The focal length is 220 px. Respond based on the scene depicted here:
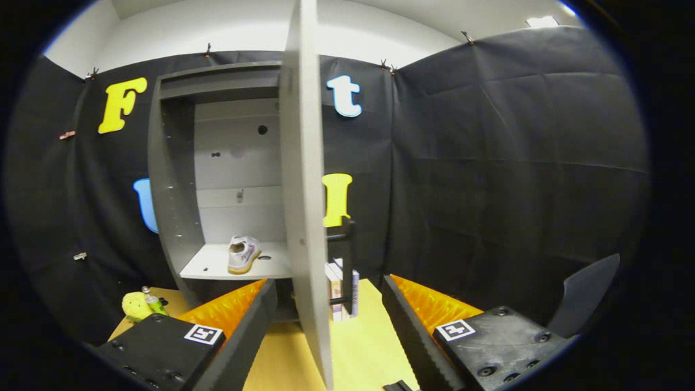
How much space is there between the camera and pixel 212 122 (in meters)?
0.672

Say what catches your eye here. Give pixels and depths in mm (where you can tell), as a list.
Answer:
- white shoe (243, 253): 567 mm
- yellow-green soft toy (135, 305)
- yellow table (358, 340): 603 mm
- grey shoe cabinet (175, 204): 497 mm

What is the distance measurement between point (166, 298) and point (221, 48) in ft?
4.690

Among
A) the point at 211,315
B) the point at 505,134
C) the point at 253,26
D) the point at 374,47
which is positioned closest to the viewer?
the point at 211,315

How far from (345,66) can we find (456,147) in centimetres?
73.7

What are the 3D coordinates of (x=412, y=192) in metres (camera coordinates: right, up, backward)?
(0.326, 0.019, -1.086)

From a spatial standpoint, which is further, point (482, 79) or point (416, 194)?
point (416, 194)

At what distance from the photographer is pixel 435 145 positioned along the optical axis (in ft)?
3.064

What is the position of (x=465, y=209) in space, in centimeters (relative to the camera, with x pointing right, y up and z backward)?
(48.8, -6.7, -83.0)

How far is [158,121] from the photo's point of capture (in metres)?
0.384

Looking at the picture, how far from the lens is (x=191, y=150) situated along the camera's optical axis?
63.4cm

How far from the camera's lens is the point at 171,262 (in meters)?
0.424

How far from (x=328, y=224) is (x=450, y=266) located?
62.6cm

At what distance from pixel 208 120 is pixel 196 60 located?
0.464 m

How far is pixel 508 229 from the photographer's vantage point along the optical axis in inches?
25.86

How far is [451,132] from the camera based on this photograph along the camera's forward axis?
2.781ft

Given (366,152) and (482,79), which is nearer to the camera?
(482,79)

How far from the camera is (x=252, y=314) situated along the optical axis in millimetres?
95
